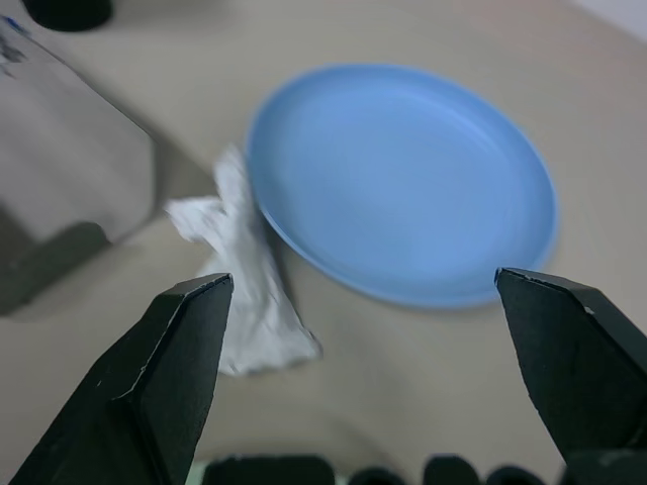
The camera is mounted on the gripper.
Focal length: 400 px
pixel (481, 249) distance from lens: 23.4 cm
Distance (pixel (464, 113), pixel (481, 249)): 11.4 cm
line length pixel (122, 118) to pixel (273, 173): 10.1 cm
